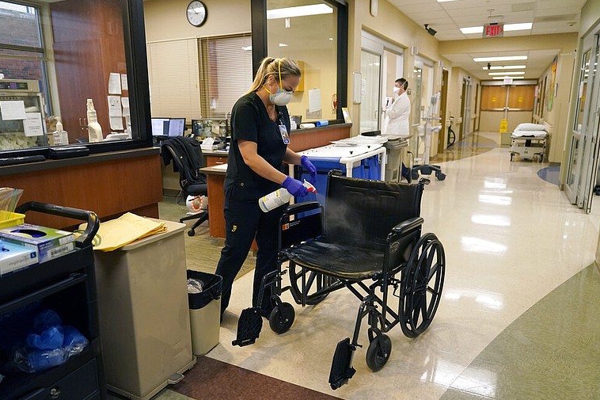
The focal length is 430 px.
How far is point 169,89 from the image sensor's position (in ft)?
20.3

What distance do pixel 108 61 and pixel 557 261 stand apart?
12.2 feet

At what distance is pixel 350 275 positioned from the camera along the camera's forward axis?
2.05m

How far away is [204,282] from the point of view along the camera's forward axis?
2447mm

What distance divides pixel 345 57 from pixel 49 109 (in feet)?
12.3

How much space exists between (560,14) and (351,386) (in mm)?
7533

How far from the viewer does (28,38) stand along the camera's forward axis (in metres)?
2.19

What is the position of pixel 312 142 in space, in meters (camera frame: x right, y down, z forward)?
(0.13, -0.59, 4.52)

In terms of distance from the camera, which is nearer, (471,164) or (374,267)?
(374,267)

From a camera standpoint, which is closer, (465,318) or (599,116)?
(465,318)

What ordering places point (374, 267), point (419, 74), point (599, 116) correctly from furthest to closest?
point (419, 74)
point (599, 116)
point (374, 267)

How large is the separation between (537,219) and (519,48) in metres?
6.08

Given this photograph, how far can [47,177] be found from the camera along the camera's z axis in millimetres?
1946

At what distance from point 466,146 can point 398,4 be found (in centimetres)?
801

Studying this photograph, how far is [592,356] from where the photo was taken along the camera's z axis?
7.56 feet

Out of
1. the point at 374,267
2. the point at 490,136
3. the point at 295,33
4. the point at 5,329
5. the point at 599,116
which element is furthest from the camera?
the point at 490,136

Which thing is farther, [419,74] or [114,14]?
[419,74]

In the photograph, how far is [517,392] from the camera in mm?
2018

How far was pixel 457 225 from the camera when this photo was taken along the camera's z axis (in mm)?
4720

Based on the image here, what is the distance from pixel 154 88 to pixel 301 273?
4.86 m

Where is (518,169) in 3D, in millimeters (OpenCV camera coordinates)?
(4395, -603, 8753)

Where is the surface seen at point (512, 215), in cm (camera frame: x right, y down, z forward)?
(251, 18, 515)

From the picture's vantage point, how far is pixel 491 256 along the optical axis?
3790mm
